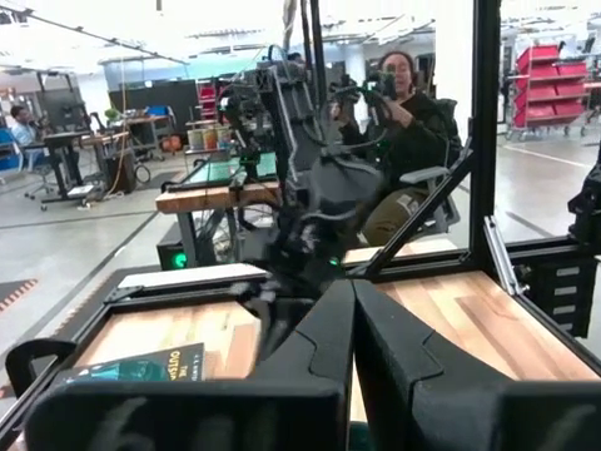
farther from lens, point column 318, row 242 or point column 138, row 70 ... Point column 138, row 70
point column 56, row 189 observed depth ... 5.5 meters
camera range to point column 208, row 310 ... 0.7 meters
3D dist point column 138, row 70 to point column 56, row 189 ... 1.9 meters
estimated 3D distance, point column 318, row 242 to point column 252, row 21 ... 5.0 meters
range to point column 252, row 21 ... 4.8 meters
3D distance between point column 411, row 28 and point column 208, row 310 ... 4.7 meters
